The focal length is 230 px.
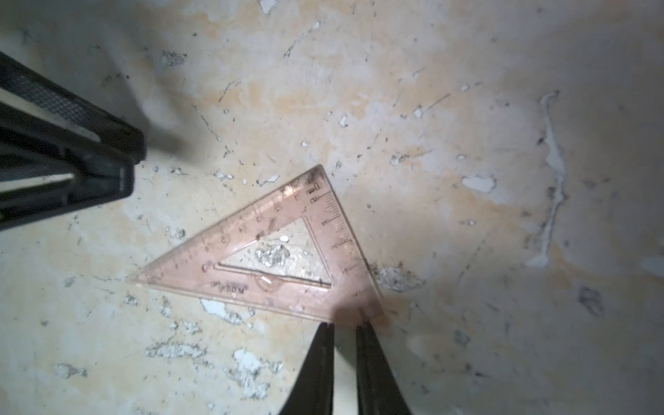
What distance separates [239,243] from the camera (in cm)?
11.1

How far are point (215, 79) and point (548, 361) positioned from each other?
0.17m

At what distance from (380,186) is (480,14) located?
66 millimetres

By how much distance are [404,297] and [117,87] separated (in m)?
0.17

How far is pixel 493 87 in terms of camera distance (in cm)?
7.9

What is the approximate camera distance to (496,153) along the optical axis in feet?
0.27

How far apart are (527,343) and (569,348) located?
1.3 centimetres

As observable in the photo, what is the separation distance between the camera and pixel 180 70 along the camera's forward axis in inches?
4.46

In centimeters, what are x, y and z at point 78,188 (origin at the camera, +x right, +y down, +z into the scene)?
(-8.4, -0.6, 8.2)

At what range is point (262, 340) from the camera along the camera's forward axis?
0.11 metres

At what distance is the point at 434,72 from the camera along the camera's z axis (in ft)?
0.28

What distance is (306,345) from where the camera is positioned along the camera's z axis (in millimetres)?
106

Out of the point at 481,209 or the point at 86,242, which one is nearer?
the point at 481,209

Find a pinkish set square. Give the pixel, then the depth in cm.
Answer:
(285, 252), 10.6 cm

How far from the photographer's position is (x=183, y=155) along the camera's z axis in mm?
116

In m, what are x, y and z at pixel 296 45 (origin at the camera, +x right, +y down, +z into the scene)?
(-0.015, -0.063, 0.097)

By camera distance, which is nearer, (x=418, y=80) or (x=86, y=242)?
(x=418, y=80)

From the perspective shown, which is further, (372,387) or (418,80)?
(418,80)
